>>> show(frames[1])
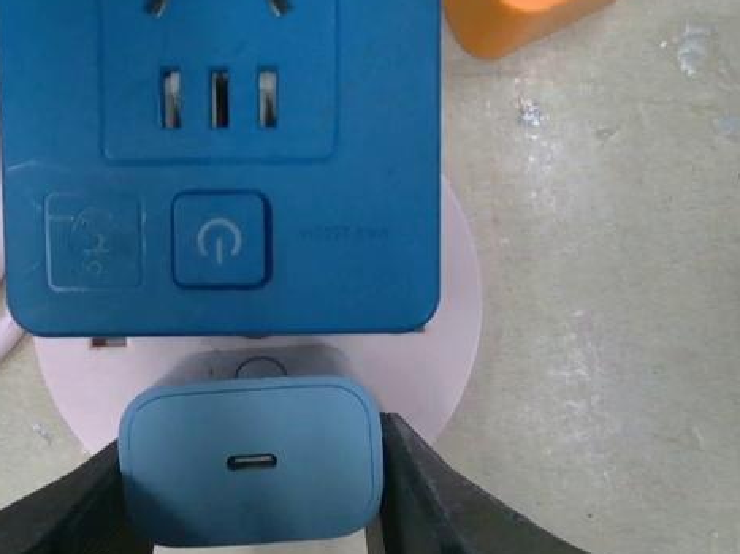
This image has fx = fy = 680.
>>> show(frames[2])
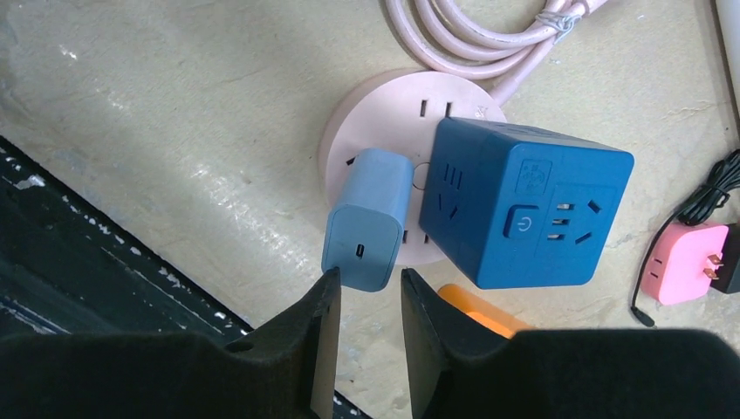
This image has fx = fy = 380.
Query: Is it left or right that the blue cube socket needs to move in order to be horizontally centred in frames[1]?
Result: right
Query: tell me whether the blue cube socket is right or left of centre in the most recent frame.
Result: right
